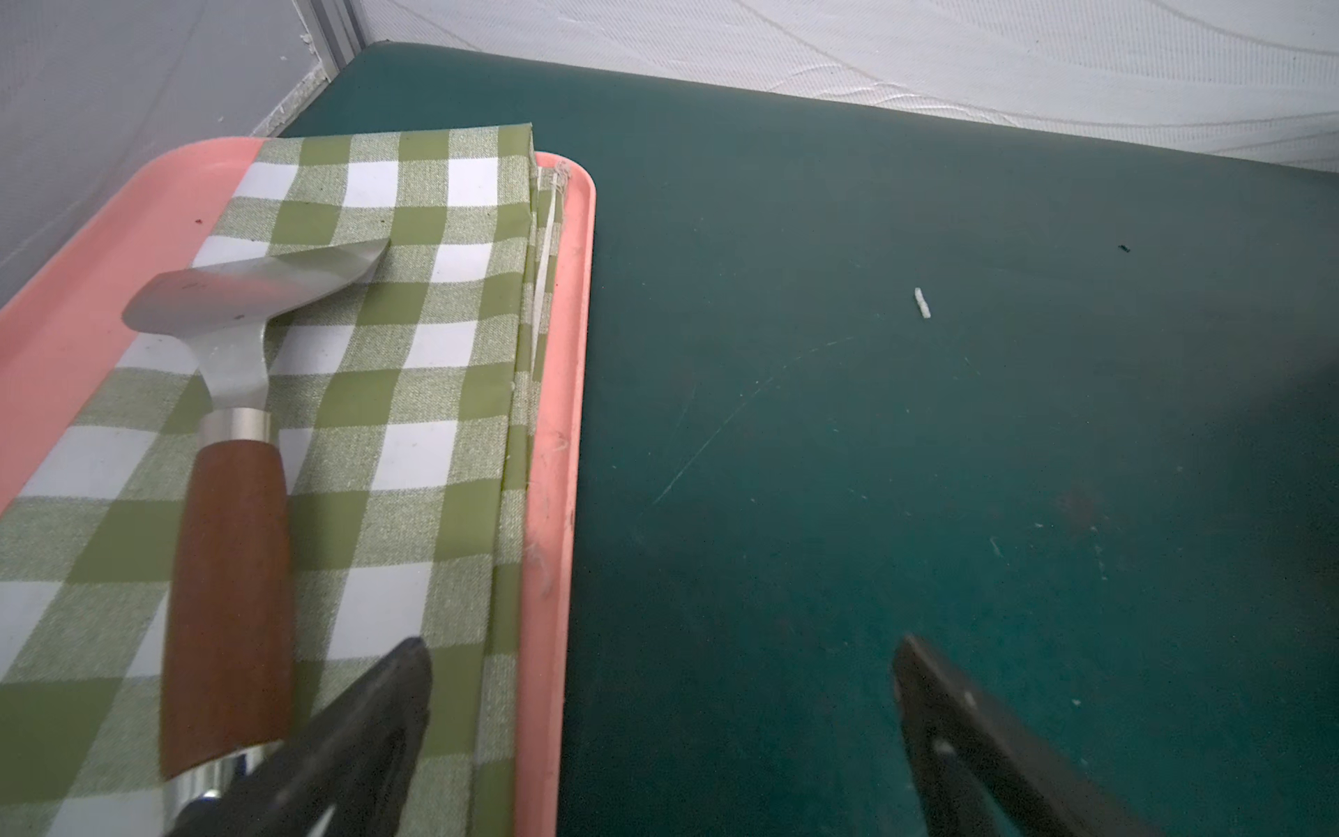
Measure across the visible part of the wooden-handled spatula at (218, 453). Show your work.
Real size ≈ 14.9 cm
Edge pixels: (159, 742), (259, 258)
Size in pixels = √((259 − 159)² + (742 − 258)²) = 494 px
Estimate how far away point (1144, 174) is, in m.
0.308
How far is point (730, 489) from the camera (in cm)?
16.7
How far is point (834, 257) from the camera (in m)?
0.241
